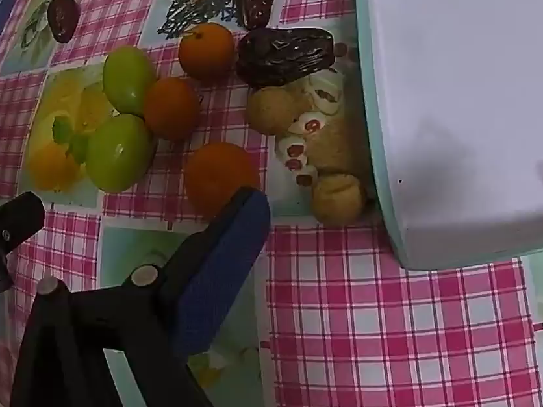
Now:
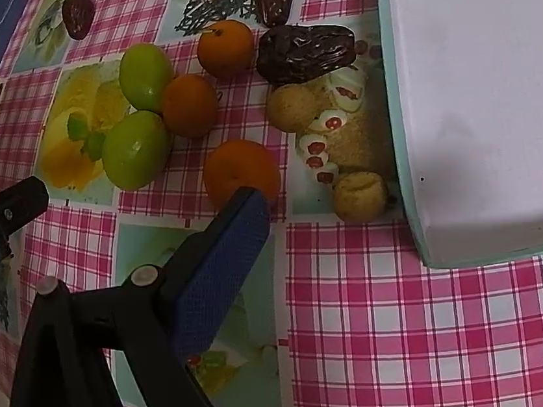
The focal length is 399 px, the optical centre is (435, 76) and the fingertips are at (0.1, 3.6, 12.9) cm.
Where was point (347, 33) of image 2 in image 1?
[326, 35]
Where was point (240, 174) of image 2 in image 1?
[221, 176]
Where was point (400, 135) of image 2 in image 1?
[377, 137]
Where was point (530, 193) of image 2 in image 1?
[509, 194]
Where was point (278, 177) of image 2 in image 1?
[258, 179]
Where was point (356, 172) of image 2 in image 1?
[334, 175]
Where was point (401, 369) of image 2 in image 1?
[382, 370]
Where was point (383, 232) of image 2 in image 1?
[362, 234]
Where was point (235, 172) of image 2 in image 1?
[215, 174]
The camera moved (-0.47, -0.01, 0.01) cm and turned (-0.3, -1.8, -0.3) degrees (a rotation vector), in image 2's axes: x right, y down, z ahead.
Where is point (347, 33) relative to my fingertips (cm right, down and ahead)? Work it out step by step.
In image 1: (326, 35)
Lens distortion: small
Without the rotation = (326, 35) rotated by (0.3, 1.8, 0.3) degrees = (340, 33)
Shift in x = 340 − 347 = -7 px, too small to triangulate
Depth ≈ 21.7 cm
Right of the camera = (x − centre x) × depth ÷ focal length = (347 − 435) × 21.7 ÷ 399 = -4.8 cm
Down from the camera = (y − centre y) × depth ÷ focal length = (33 − 76) × 21.7 ÷ 399 = -2.3 cm
From the fingertips = (right, down, depth) − fingertips = (-4.8, -2.3, 21.7) − (0.1, 3.6, 12.9) = (-4.9, -5.9, 8.8) cm
Between the fingers? no
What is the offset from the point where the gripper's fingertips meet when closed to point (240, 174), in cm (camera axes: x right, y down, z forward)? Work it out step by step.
In image 1: (221, 176)
Lens distortion: too large to triangulate
Depth ≈ 16.3 cm
Right of the camera ≈ -8.9 cm
Down from the camera ≈ 4.5 cm
From the fingertips = (right, down, depth) − fingertips = (-8.9, 4.5, 16.3) − (0.1, 3.6, 12.9) = (-9.0, 0.9, 3.4) cm
Between the fingers? no
